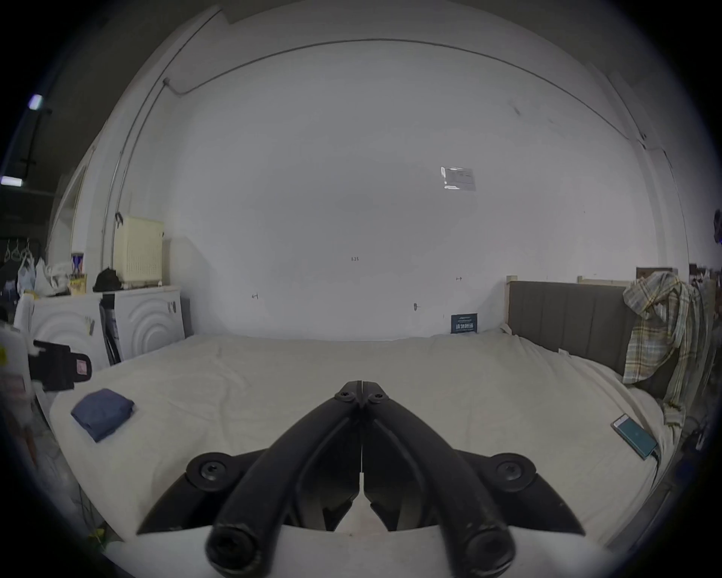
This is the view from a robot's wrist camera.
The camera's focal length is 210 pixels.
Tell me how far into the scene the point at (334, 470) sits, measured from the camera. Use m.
0.06 meters
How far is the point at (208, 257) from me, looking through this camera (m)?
1.26 meters
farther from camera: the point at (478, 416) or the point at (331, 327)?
The point at (331, 327)
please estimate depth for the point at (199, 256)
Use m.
1.26 meters
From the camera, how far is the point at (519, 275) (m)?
1.14 meters
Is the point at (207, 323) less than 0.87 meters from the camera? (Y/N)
N
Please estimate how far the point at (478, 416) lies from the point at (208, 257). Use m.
1.69 meters
